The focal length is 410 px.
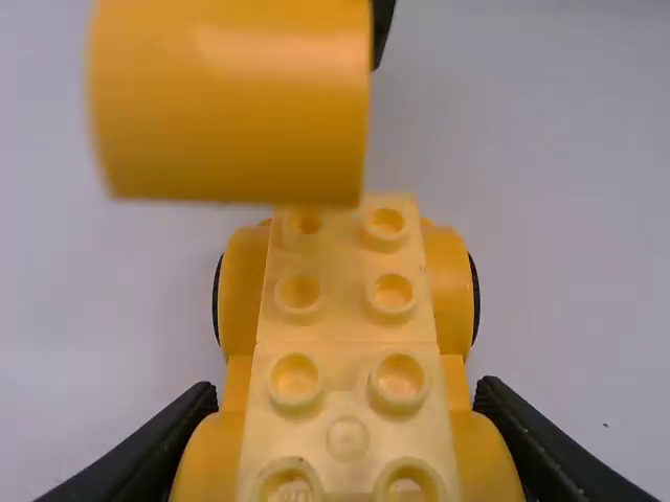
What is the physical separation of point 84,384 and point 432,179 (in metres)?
0.131

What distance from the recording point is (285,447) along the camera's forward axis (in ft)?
0.206

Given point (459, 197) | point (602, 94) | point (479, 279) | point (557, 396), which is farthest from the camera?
point (602, 94)

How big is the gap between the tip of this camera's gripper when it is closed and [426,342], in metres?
0.031

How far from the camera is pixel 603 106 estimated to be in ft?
0.585

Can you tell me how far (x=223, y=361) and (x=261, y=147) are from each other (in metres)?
0.078

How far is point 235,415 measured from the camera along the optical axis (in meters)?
0.072

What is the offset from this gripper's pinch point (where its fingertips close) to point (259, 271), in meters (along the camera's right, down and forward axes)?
(-0.020, -0.031, 0.000)

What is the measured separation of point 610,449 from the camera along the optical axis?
0.097 meters

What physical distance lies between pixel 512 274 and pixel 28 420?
5.61 inches

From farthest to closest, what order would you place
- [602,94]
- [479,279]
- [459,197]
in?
[602,94] > [459,197] > [479,279]

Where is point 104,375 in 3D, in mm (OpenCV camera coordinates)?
(-67, 34, 113)

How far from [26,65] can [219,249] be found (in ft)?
0.609

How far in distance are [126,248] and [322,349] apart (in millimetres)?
101

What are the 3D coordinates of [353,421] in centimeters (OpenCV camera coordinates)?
(0.1, 2.7, 6.5)

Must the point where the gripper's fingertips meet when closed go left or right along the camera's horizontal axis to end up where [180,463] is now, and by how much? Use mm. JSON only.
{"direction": "left", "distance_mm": 25}

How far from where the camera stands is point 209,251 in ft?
0.454

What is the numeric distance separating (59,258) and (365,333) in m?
0.121

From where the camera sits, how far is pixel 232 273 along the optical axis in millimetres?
95

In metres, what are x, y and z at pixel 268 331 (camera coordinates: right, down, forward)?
(-0.014, 0.014, 0.075)

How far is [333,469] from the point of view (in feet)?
0.201

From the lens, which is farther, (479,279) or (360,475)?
(479,279)

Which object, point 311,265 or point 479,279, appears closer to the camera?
point 311,265

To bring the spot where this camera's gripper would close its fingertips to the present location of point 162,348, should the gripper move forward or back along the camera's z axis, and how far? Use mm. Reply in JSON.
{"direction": "forward", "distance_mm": 23}

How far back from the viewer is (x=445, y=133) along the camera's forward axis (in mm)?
171

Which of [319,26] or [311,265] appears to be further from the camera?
[311,265]

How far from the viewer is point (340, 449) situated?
0.063m
